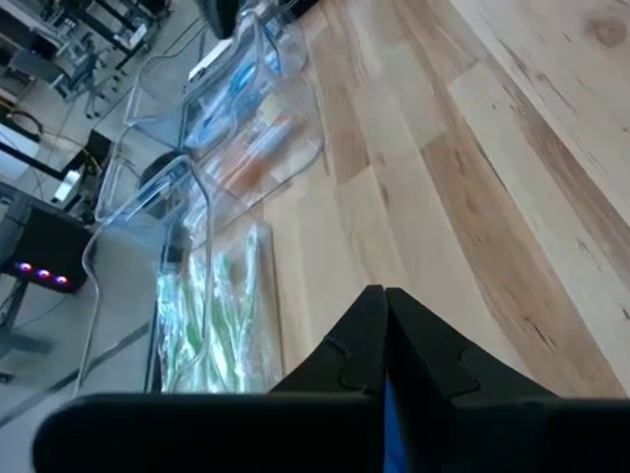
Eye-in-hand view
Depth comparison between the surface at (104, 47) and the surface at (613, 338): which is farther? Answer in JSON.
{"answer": "surface at (104, 47)"}
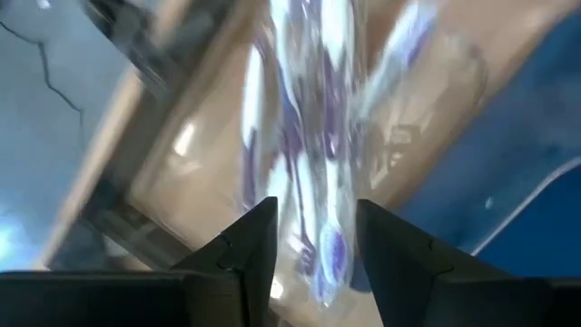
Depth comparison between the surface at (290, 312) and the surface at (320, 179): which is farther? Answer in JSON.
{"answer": "surface at (290, 312)"}
